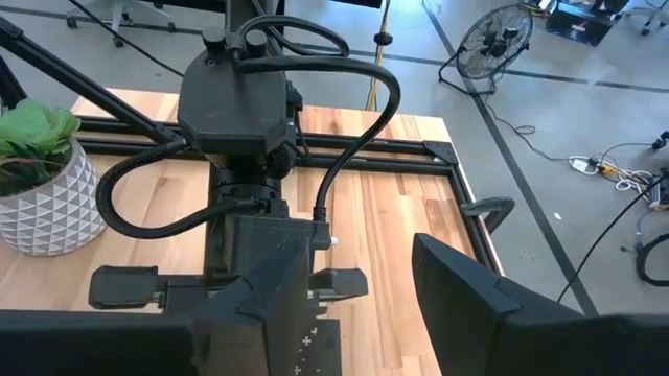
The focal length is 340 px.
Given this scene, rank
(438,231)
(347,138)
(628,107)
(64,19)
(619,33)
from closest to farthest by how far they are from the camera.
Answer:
(438,231) → (347,138) → (64,19) → (628,107) → (619,33)

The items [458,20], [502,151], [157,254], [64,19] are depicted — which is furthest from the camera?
[458,20]

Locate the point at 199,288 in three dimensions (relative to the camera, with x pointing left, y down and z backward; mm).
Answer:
(82, 61, -210)

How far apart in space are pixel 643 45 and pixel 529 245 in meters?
3.541

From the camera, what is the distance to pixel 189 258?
48.2 centimetres

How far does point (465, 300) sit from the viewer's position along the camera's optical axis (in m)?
0.074

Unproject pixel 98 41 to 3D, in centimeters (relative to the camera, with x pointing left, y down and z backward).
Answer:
(157.4, -101.0, -226.6)

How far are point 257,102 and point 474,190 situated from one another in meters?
1.859

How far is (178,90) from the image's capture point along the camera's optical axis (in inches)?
80.83

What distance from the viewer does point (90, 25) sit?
2.369 m

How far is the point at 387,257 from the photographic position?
529 millimetres

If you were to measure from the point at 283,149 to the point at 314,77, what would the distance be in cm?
223.1

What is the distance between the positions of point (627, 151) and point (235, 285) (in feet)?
10.000

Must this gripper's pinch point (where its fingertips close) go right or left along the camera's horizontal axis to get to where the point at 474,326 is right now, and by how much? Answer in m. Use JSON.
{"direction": "right", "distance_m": 0.019}

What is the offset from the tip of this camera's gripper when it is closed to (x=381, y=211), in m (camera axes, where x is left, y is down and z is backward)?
(-0.075, 0.018, -0.476)

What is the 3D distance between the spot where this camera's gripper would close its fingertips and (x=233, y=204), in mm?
145

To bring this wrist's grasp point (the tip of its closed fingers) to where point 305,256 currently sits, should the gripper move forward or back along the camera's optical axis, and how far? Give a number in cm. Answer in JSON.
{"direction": "back", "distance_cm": 1.8}

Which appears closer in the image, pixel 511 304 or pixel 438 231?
pixel 511 304

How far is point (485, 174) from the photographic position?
1.954 m

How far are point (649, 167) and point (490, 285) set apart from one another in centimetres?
298.7

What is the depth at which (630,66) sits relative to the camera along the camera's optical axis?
322.0 centimetres

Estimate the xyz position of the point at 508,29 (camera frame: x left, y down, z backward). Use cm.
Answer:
(-119.0, -108.1, -225.6)

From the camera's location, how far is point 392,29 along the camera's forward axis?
3.022 meters

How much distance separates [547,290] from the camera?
4.956 ft

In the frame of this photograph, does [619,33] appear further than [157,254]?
Yes

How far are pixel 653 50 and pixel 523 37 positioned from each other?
7.809 ft
